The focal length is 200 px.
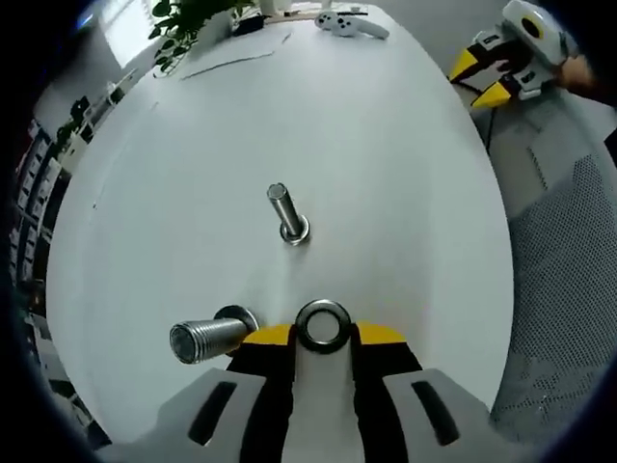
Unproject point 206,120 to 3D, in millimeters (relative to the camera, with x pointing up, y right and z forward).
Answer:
(151, -150, 207)

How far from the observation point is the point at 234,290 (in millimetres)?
138

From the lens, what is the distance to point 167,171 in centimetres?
18.4

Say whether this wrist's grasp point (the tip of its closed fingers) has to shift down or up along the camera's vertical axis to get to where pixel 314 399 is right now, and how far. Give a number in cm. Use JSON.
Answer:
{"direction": "down", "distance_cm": 6.6}

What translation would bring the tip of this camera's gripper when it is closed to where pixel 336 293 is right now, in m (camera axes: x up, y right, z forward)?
(0.011, 0.014, 0.010)

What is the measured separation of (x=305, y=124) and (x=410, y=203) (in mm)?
128

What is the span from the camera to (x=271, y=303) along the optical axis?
13.4cm

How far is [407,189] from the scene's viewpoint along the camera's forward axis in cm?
15.7

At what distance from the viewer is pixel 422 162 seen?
0.543 ft

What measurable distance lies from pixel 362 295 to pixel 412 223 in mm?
67

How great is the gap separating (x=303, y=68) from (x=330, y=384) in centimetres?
38.1

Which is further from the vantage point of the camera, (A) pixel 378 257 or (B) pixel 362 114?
(B) pixel 362 114

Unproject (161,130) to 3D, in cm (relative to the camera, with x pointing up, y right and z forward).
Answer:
(16.5, -25.2, 21.8)

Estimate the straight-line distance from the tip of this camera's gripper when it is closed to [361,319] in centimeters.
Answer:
3.1

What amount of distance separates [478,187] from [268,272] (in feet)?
0.69

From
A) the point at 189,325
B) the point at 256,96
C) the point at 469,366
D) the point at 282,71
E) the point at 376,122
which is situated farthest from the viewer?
the point at 282,71

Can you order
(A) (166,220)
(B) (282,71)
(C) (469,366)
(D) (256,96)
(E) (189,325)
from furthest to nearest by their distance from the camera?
1. (B) (282,71)
2. (D) (256,96)
3. (A) (166,220)
4. (C) (469,366)
5. (E) (189,325)

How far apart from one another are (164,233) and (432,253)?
238 millimetres

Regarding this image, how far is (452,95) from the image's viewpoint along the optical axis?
20.8 centimetres

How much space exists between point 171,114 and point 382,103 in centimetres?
33.2

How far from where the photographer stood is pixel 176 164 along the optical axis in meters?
0.18

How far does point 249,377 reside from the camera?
0.06 m

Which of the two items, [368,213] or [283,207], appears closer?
[283,207]

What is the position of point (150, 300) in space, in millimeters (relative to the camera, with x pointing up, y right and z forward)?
(-62, -160, 136)

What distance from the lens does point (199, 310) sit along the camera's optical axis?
0.437ft

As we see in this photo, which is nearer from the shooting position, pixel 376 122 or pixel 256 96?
pixel 376 122

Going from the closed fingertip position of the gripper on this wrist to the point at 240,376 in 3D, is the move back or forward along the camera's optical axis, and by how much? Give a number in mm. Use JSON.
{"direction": "back", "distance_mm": 70}
